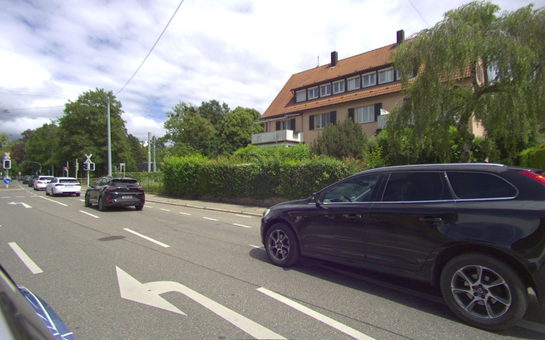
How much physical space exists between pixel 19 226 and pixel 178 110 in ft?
178

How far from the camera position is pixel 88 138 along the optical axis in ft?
170

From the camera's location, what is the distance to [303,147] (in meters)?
21.8

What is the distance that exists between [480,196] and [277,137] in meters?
21.6

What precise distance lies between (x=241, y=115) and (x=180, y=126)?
1378cm

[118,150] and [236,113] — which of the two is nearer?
[118,150]

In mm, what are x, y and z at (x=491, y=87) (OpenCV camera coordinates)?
(7227, -2585, 9161)

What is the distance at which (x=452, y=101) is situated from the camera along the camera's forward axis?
10135 mm

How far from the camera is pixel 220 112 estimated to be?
7639cm

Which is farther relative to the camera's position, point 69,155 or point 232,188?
point 69,155

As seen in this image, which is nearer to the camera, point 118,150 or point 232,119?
point 118,150

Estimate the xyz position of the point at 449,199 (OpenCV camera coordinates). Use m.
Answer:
(1.94, 0.32, 3.03)

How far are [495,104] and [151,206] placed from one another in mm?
14628

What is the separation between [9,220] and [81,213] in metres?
2.12

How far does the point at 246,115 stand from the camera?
64.9 m

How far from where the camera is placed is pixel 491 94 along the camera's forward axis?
8.52 meters

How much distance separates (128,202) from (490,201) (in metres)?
12.4

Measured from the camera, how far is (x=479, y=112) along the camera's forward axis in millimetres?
8615

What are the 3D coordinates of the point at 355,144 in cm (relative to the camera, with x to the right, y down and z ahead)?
(469, -126, 1528)

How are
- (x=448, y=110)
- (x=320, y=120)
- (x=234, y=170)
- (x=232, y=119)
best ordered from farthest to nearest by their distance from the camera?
(x=232, y=119)
(x=320, y=120)
(x=234, y=170)
(x=448, y=110)

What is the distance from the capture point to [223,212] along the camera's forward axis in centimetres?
1241

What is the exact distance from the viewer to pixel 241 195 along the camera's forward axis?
15056 mm

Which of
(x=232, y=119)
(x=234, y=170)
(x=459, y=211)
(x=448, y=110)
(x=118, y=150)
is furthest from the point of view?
(x=232, y=119)
